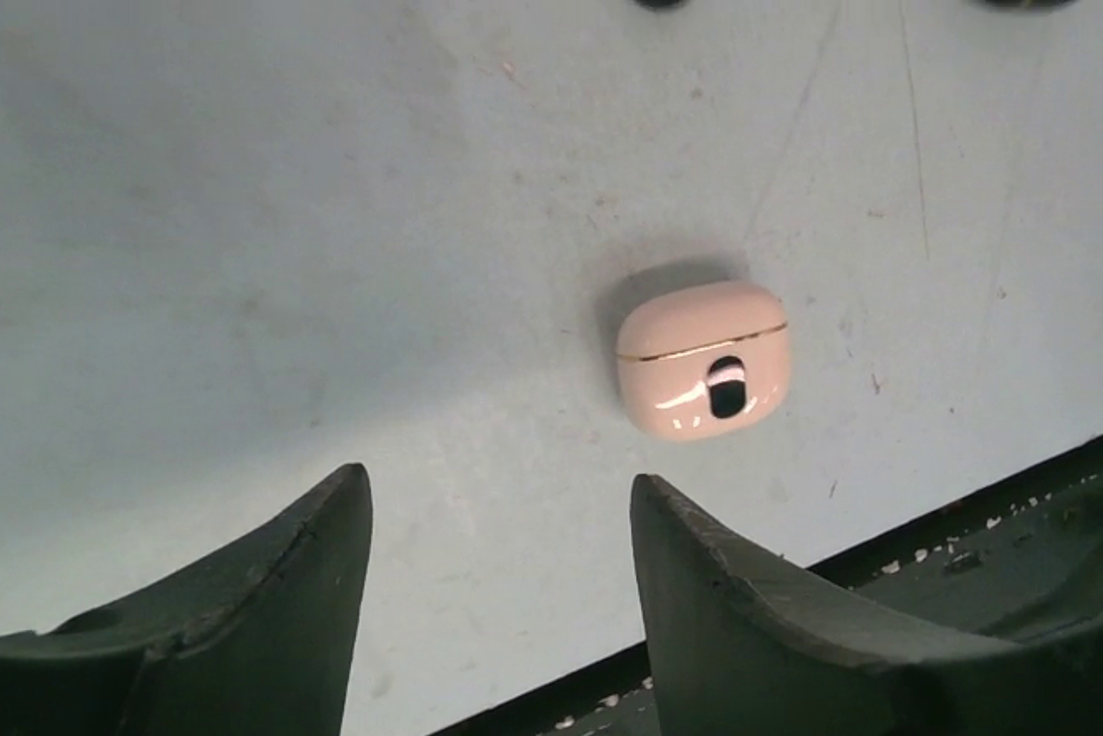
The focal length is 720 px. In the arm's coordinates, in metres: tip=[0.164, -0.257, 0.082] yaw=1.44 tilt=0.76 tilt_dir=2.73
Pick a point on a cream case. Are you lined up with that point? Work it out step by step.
Cream case: pixel (702, 343)
Where the gripper would land if it went straight down: (440, 428)
Error right in the picture ≈ 0.071 m
Error up in the picture ≈ 0.026 m
Picture right, in the arm's axes = (cos(yaw), sin(yaw)) = (cos(1.44), sin(1.44)) = (0.130, 0.991)
Picture up, in the arm's axes = (-sin(yaw), cos(yaw)) = (-0.991, 0.130)
Move = error right × picture right + error up × picture up = 0.071 × (0.130, 0.991) + 0.026 × (-0.991, 0.130) = (-0.017, 0.074) m
New position = tip + move = (0.164, -0.257) + (-0.017, 0.074) = (0.147, -0.183) m
Length of the move = √((-0.017)² + 0.074²) = 0.076 m
Lined up (within 0.02 m)? 0.076 ≥ 0.02, so no
